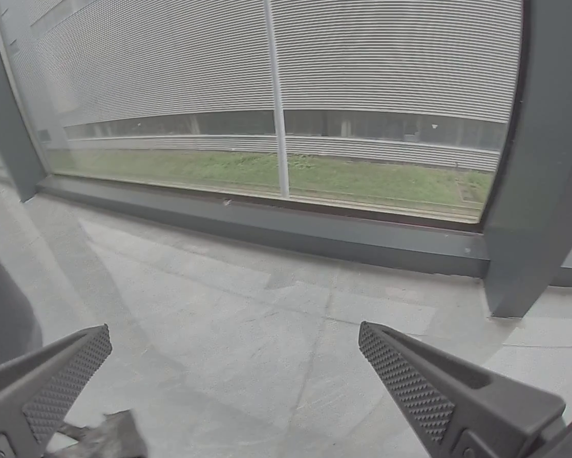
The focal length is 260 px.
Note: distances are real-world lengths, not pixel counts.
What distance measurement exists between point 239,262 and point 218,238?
75 millimetres

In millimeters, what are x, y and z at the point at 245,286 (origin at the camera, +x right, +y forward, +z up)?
(-58, 389, -85)

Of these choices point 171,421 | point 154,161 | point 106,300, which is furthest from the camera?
point 154,161

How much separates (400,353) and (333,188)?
397 mm

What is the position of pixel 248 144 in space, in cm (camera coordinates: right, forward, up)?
(-6.5, 45.8, 15.1)

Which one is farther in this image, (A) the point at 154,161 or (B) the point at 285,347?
(A) the point at 154,161

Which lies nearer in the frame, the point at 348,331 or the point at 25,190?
the point at 348,331

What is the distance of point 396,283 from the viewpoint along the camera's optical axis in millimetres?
370

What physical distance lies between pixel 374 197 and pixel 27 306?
59.6 cm

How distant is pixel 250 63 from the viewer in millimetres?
368

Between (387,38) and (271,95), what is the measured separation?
0.638ft

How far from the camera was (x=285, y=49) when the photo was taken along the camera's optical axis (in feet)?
1.128

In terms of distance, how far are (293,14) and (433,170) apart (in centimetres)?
31.0

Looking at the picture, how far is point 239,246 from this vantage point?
1.491 feet

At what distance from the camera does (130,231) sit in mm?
504

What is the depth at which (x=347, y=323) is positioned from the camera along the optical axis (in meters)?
0.334

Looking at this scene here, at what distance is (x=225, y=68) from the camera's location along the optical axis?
1.250ft

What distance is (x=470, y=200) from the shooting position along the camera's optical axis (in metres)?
0.395

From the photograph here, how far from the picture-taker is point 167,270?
418 millimetres

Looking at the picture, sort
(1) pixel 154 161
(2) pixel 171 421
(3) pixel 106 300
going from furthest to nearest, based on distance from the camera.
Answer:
(1) pixel 154 161
(3) pixel 106 300
(2) pixel 171 421

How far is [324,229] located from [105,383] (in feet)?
1.236

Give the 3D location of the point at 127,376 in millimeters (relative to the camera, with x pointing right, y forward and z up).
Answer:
(-190, 280, -196)

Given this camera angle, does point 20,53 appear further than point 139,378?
Yes
